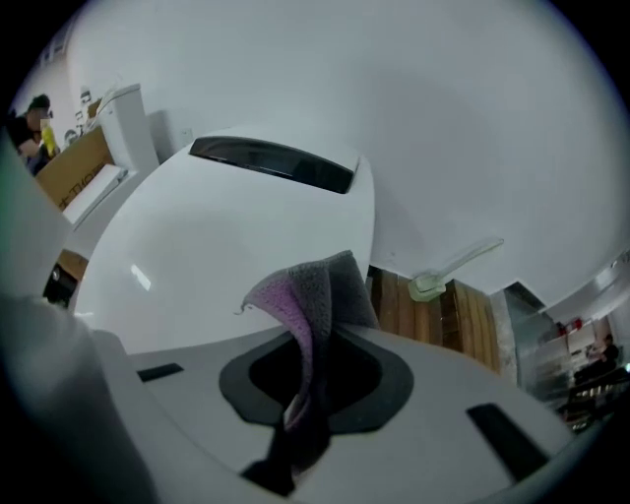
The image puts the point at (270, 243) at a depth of 14.7cm.
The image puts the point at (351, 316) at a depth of 10.5cm.
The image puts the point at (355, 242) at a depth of 15.3cm.
